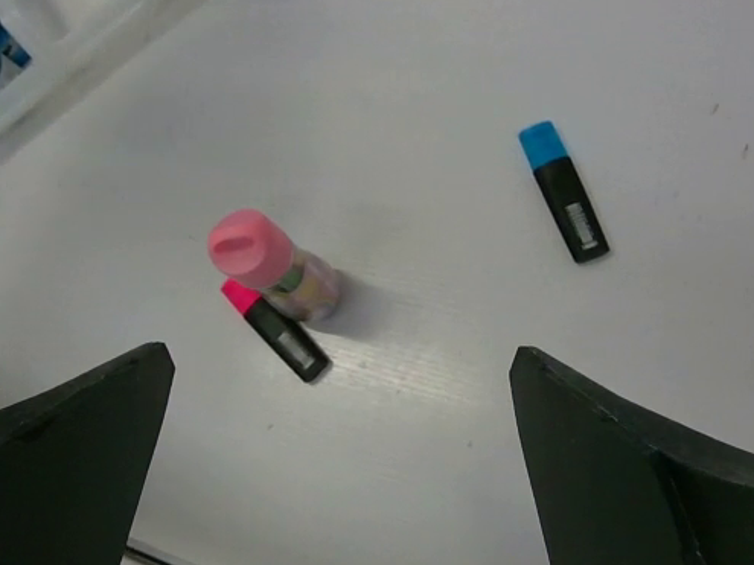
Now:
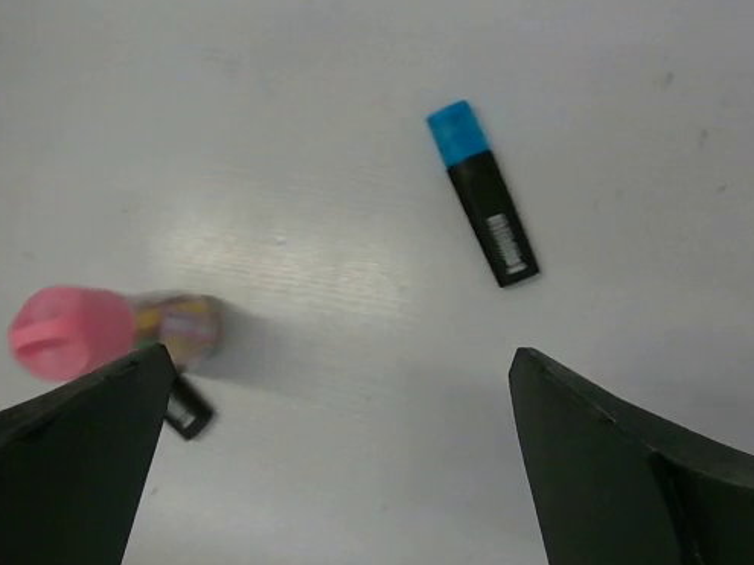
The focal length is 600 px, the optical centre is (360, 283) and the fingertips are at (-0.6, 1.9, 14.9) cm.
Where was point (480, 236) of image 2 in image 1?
[559, 220]
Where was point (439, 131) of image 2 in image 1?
[527, 143]
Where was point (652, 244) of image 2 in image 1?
[705, 229]
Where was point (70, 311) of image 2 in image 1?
[257, 224]
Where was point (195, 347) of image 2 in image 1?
[322, 299]
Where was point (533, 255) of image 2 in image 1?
[604, 236]
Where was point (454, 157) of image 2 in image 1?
[539, 161]
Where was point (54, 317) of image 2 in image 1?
[246, 226]
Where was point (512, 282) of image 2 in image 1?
[586, 259]
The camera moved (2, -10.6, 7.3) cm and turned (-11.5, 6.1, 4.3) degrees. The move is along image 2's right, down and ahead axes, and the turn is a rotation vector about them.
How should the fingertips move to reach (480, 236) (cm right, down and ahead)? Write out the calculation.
In image 1: (559, 220)
Lens distortion: small
With the camera's turn undone = (559, 220) rotated by (11.5, -6.1, -4.3) degrees = (487, 85)
Shift in y = 85 − 236 = -151 px
Pixels from centre = 85 − 283 = -198 px
Depth = (focal length × move down − pixels from centre × move ahead) / shift = (600 × (-10.6) − (-198) × 7.3) / (-151) = (-6360 − (-1445.4)) / (-151) = -4914.6 / (-151) = 32.5 cm
Right of the camera = (x − centre x) × depth / focal length = (480 − 360) × 32.5 / 600 = 6.5 cm
Down from the camera = (y − centre y) × depth / focal length = (236 − 283) × 32.5 / 600 = -2.5 cm
From the fingertips = (right, down, depth) − fingertips = (6.5, -2.5, 32.5) − (-0.6, 1.9, 14.9) = (7.1, -4.4, 17.6) cm
Is that point where the fingertips would close? no
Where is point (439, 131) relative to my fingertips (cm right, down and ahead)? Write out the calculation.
In image 1: (527, 143)
Lens distortion: small
With the camera's turn undone = (527, 143) rotated by (11.5, -6.1, -4.3) degrees = (453, 2)
Shift in y = 2 − 131 = -129 px
Pixels from centre = 2 − 283 = -281 px
Depth = (focal length × move down − pixels from centre × move ahead) / shift = (600 × (-10.6) − (-281) × 7.3) / (-129) = (-6360 − (-2051.3)) / (-129) = -4308.7 / (-129) = 33.4 cm
Right of the camera = (x − centre x) × depth / focal length = (439 − 360) × 33.4 / 600 = 4.4 cm
Down from the camera = (y − centre y) × depth / focal length = (131 − 283) × 33.4 / 600 = -8.5 cm
From the fingertips = (right, down, depth) − fingertips = (4.4, -8.5, 33.4) − (-0.6, 1.9, 14.9) = (5.0, -10.4, 18.5) cm
Is that point where the fingertips would close? no
